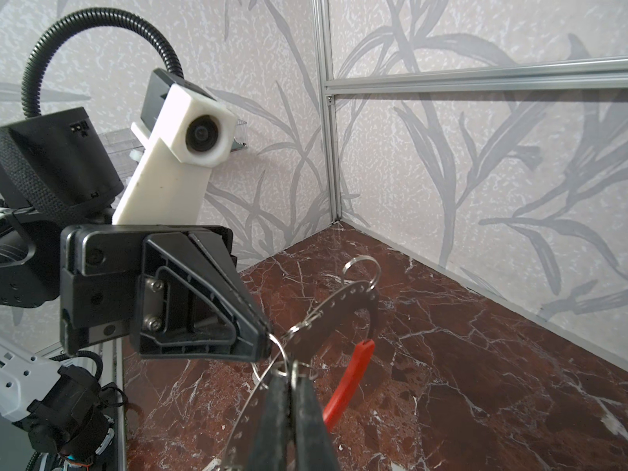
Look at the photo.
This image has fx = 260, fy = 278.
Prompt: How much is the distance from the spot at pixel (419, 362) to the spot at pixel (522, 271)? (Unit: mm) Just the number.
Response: 274

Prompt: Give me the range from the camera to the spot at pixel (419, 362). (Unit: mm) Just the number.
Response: 488

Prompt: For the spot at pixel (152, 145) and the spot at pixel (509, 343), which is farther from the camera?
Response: spot at pixel (509, 343)

